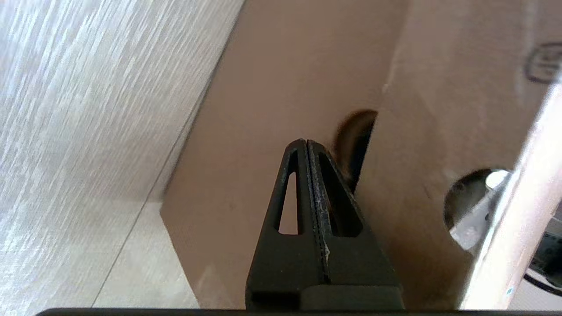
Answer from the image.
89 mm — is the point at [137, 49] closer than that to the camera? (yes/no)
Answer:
no
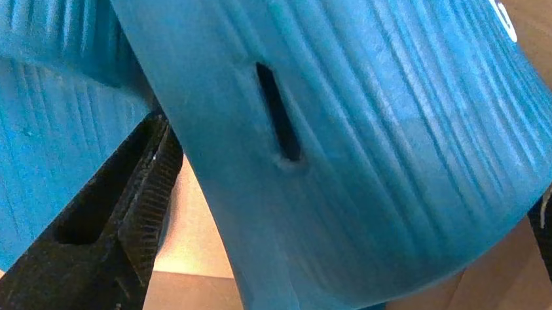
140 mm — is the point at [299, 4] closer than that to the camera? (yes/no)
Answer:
yes
